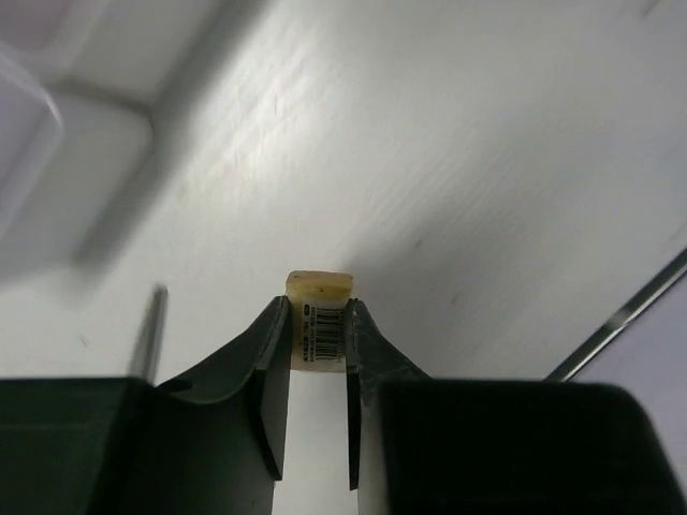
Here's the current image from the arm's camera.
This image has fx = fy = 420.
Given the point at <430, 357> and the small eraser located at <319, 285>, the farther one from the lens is the point at <430, 357>.
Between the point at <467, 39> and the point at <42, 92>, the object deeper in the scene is the point at <467, 39>.
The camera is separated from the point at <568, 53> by twenty centimetres.
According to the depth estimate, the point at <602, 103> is twenty centimetres from the camera.
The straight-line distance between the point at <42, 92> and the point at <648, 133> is twenty-six centimetres.
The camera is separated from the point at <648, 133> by twenty centimetres.
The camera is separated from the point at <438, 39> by twenty centimetres.
